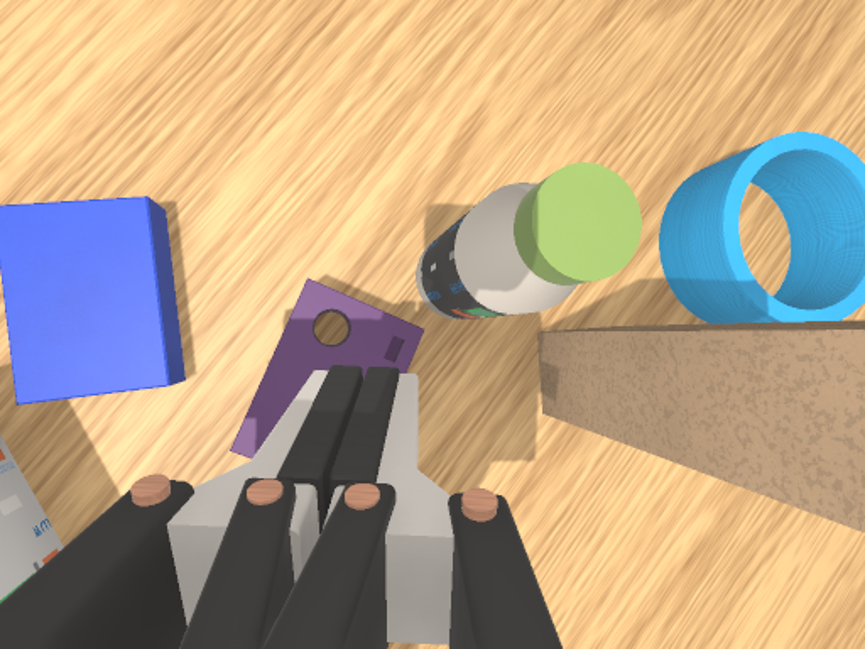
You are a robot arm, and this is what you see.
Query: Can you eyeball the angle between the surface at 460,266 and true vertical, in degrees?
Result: 1
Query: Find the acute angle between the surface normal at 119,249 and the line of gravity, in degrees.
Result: 0
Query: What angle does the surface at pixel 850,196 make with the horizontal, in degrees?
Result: 90
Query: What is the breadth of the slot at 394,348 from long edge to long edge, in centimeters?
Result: 0.5
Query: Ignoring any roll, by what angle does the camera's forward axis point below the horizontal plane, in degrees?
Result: 79
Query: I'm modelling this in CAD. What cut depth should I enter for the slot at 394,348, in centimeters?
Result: 0.7
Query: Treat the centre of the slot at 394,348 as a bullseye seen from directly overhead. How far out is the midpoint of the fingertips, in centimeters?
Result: 2.2
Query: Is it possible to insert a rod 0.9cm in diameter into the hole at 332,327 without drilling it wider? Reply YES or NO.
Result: YES.
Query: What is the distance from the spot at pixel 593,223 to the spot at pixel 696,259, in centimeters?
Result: 15.6
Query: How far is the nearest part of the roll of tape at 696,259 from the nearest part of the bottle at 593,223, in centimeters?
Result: 9.2
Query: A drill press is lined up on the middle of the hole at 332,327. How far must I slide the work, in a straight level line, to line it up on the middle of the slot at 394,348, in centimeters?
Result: 2.7
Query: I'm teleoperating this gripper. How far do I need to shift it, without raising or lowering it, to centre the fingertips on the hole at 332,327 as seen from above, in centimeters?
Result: 2.0
